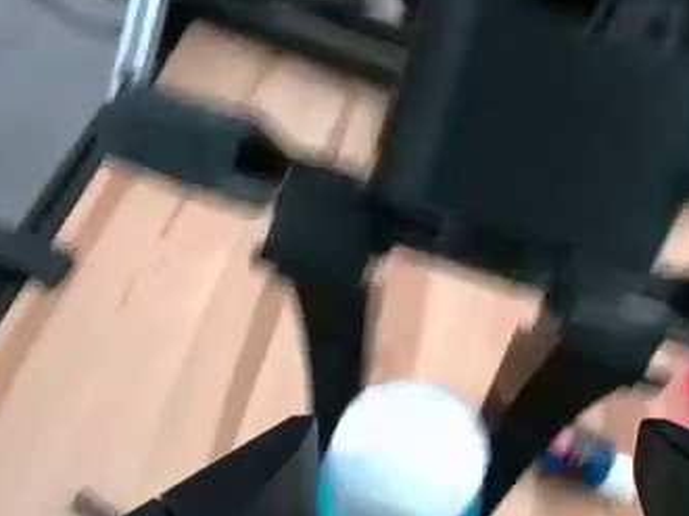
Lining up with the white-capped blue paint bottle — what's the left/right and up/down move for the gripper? left 0.012 meters / down 0.006 meters
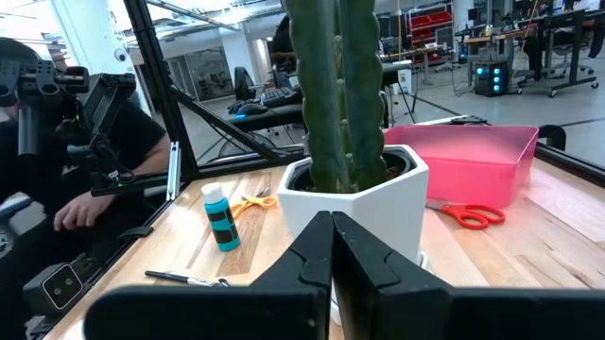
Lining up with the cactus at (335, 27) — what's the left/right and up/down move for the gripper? right 0.013 meters / up 0.075 meters
